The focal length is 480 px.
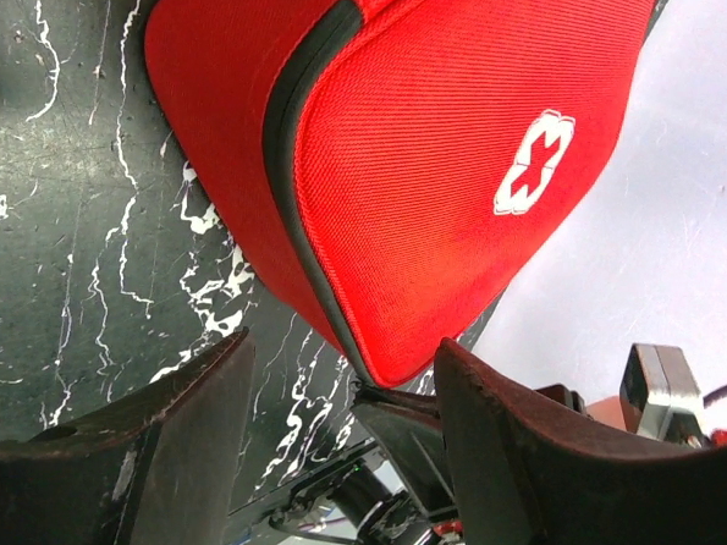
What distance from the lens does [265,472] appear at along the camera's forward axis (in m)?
0.461

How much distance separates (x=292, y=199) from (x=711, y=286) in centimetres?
63.0

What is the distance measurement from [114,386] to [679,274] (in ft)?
2.117

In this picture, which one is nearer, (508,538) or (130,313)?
(508,538)

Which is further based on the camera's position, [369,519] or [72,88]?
[369,519]

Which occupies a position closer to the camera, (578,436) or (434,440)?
(578,436)

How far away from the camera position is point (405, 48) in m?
0.146

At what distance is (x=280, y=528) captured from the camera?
551 millimetres

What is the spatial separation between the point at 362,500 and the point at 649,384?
0.427 meters

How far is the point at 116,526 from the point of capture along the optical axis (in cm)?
6.3

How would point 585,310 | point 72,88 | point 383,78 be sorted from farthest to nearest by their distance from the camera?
point 585,310
point 72,88
point 383,78

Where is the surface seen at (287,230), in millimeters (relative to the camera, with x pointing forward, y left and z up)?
(168, 27, 15)

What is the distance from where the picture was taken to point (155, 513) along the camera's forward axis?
7.3 cm

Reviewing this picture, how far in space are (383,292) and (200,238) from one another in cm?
10.7

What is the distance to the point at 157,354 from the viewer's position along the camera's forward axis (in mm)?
275

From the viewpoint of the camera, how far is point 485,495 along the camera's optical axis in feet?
0.294

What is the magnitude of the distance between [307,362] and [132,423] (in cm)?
33.5

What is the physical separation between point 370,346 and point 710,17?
61.5 centimetres

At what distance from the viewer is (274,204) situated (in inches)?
6.47

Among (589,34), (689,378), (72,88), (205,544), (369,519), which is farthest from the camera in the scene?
(369,519)

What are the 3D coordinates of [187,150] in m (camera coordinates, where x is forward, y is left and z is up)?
(0.210, 0.078, 0.054)

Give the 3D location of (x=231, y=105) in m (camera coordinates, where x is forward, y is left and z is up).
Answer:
(0.152, 0.042, 0.053)

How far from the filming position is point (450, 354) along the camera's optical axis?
0.121 meters
